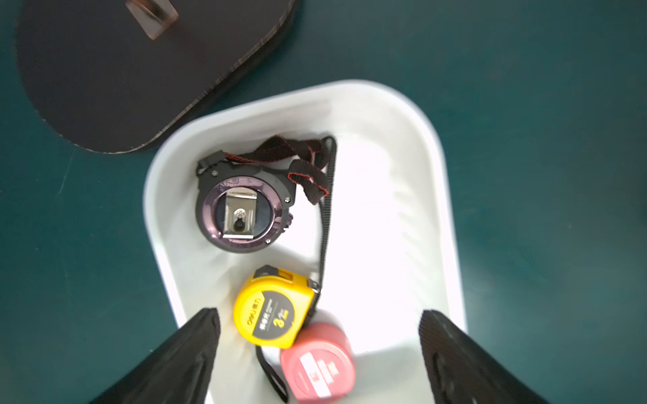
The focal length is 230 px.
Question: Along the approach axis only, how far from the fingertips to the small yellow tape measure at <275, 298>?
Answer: That'd be 5.6 centimetres.

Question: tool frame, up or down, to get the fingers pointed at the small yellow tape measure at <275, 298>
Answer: Move the gripper down.

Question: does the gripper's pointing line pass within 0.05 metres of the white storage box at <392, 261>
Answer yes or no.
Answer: no

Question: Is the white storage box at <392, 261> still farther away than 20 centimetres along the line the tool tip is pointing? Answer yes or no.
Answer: no

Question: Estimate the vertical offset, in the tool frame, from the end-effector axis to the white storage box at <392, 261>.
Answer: The gripper should go 4.3 centimetres down.

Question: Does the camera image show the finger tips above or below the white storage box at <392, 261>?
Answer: The finger tips appear below the white storage box at <392, 261> in the camera image.

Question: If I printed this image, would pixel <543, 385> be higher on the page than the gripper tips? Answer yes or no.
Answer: No.

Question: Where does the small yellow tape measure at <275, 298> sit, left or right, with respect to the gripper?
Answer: Left.

